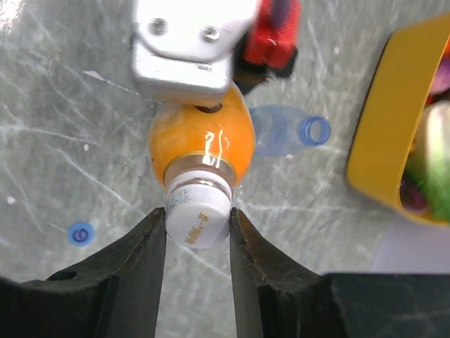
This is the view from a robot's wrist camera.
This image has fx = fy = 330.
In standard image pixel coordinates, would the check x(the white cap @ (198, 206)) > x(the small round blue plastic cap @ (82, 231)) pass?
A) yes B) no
A
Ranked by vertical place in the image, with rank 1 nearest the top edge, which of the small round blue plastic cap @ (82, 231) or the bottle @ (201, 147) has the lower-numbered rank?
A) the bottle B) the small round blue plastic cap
A
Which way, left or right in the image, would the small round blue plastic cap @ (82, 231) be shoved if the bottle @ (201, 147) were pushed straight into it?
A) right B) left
B
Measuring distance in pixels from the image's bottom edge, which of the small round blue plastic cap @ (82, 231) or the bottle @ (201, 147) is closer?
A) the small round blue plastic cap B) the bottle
A
